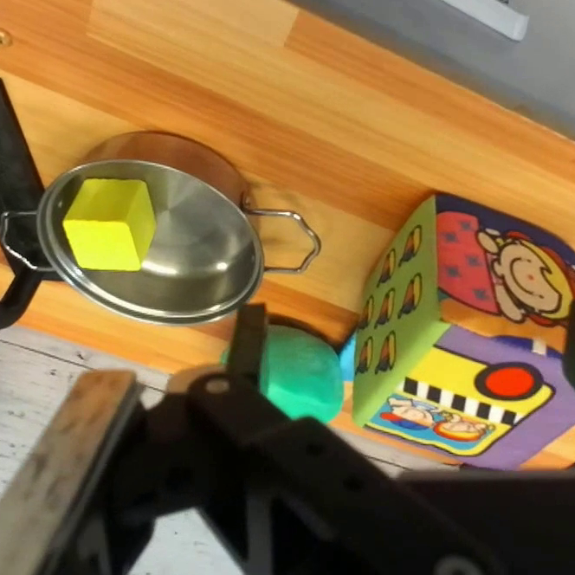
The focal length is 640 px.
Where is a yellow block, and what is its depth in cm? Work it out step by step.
Pixel: (109, 225)
Edge pixels: (63, 225), (155, 225)
Size in the image = 155 - 63 = 92 px
True size: about 3.9 cm
Depth = focal length * true size / size in the image = 640 * 3.9 / 92 = 27.1 cm
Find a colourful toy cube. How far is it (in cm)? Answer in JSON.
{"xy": [475, 286], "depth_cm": 23.9}
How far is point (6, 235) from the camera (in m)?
0.293
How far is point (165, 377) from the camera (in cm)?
39.4
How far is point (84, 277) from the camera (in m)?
0.304
